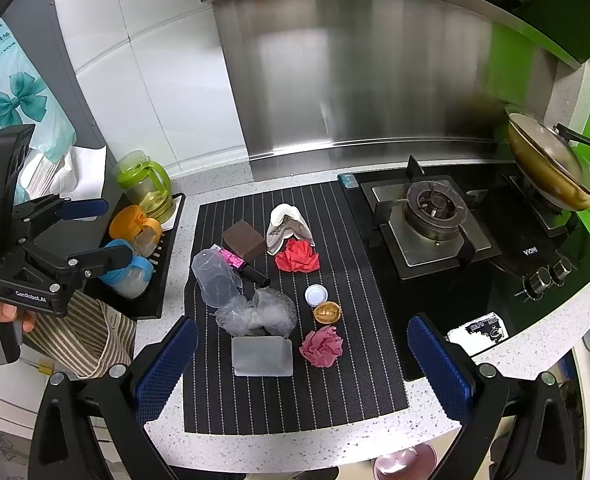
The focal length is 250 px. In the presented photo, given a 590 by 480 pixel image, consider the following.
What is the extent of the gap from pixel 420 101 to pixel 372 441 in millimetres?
606

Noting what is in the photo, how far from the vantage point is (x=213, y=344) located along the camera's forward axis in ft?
1.091

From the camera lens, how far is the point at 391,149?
516mm

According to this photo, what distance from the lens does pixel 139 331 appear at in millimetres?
352

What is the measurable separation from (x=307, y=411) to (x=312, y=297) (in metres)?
0.161

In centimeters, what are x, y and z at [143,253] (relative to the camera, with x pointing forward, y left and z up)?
(43.3, 29.8, -2.5)

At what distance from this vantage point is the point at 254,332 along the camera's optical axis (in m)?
0.329

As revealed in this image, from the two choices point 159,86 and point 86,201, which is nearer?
point 86,201

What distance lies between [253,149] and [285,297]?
316 millimetres

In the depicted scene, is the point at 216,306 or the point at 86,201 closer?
the point at 86,201

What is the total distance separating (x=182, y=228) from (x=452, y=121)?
0.654m

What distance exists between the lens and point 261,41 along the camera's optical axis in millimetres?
325

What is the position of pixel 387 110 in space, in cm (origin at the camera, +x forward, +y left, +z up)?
(44.9, -19.0, 27.0)

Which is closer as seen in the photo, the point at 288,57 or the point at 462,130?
the point at 288,57

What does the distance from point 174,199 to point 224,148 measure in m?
0.170

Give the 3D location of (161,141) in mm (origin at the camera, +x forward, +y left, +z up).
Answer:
(441, 276, 204)

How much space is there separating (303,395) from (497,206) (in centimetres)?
53.8

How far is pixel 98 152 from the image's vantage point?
0.260 meters

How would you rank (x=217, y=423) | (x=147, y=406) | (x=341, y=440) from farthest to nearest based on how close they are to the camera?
(x=217, y=423) → (x=341, y=440) → (x=147, y=406)

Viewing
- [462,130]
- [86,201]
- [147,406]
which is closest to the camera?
[147,406]

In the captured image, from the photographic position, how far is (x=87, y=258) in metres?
0.125

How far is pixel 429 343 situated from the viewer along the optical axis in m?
0.084

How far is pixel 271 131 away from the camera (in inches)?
18.53
